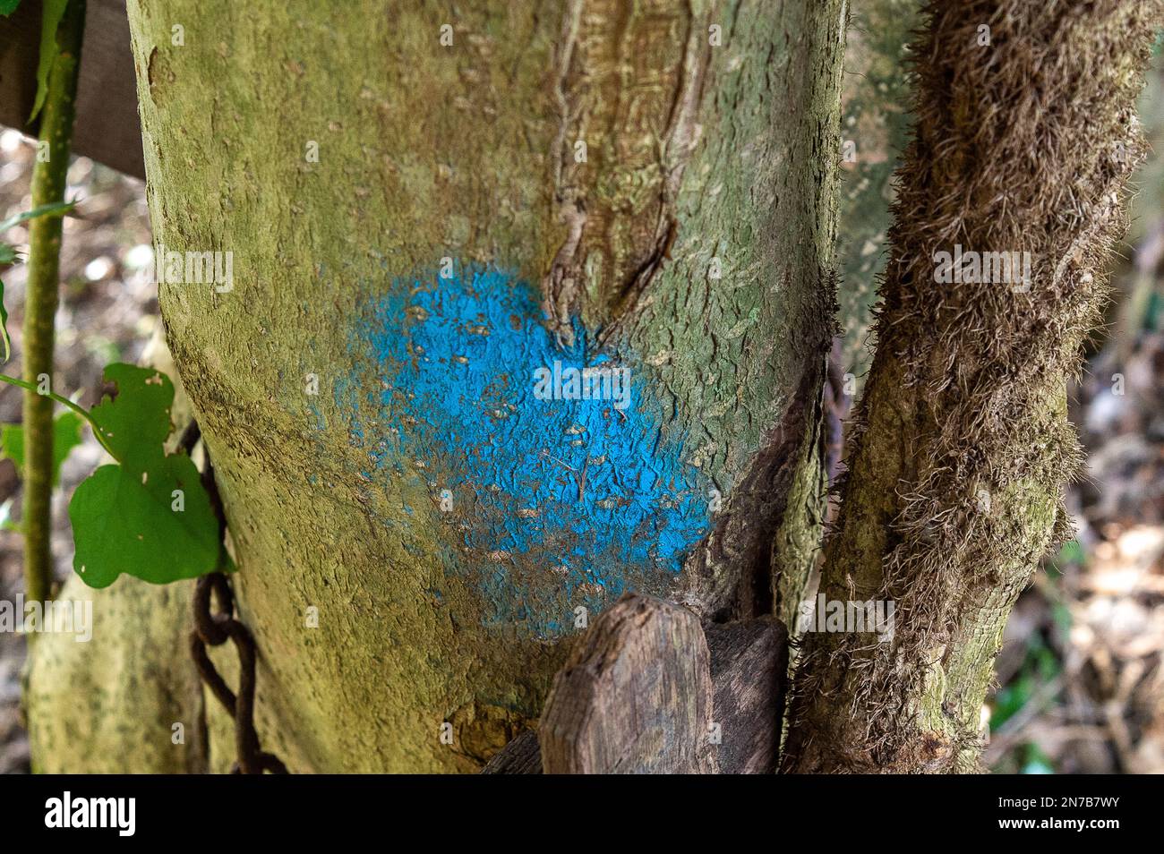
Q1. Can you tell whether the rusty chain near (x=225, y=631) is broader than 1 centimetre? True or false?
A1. True.

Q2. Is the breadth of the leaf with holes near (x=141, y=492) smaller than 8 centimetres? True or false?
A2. True.

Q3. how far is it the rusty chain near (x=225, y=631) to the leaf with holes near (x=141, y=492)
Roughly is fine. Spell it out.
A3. Seven centimetres.

